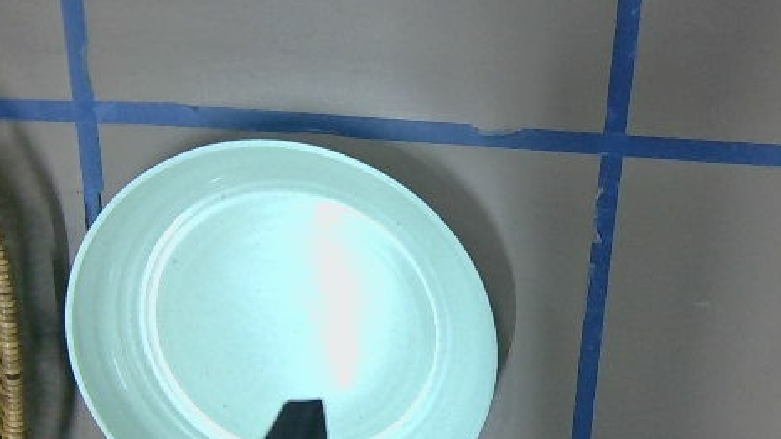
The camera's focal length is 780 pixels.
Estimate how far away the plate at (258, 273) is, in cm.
34.9
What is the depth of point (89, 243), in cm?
34.3
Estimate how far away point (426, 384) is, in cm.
37.7
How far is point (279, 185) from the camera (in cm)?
34.7
